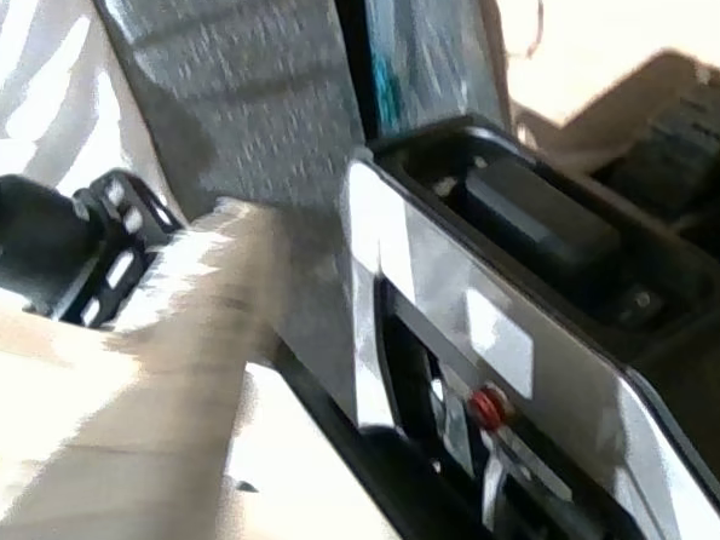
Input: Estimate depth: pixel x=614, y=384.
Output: Its depth is about 31.8 centimetres.
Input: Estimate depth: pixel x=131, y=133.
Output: Its depth is about 76.5 centimetres.
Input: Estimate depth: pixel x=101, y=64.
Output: Its depth is about 72.5 centimetres.
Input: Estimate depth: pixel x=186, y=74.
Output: Its depth is about 76.2 centimetres.
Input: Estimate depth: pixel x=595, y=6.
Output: Its depth is about 59.7 centimetres.
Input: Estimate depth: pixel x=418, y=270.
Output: Its depth is about 45.2 centimetres.
